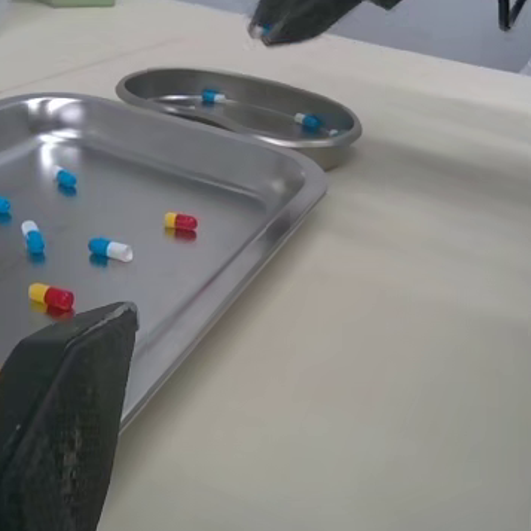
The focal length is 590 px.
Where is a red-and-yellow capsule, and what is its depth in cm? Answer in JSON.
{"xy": [57, 298], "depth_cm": 23.2}
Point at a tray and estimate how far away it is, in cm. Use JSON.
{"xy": [262, 107], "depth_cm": 45.6}
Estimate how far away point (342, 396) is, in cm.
21.6
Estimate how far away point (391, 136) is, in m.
0.454
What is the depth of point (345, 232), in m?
0.318
